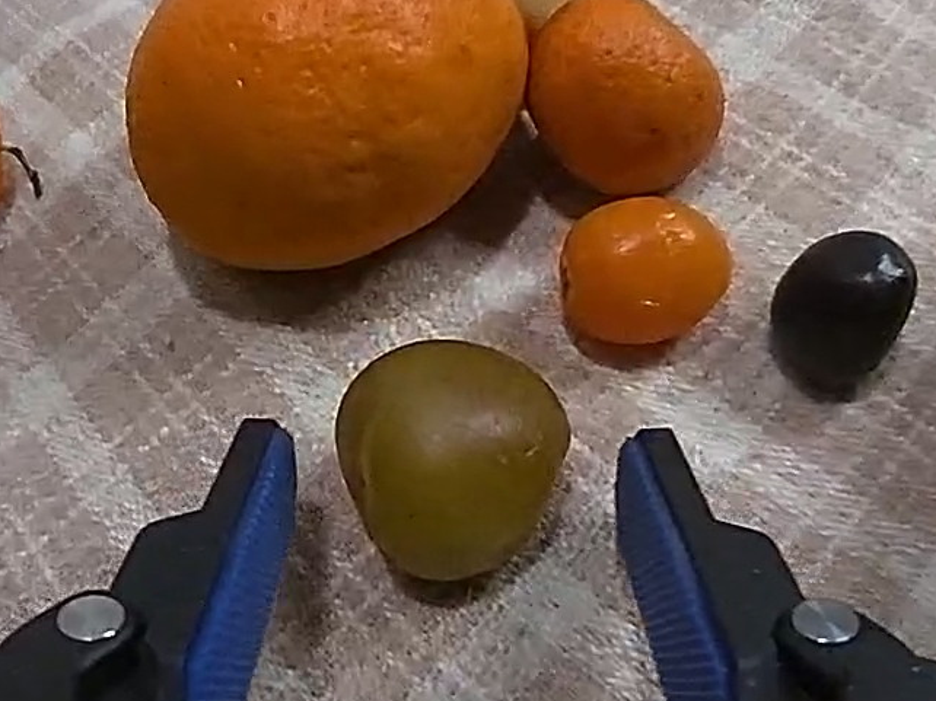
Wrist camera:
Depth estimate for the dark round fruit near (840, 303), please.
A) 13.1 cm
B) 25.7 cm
A)
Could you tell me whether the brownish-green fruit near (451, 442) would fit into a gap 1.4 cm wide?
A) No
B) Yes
A)
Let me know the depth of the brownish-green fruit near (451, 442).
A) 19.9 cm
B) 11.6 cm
B)
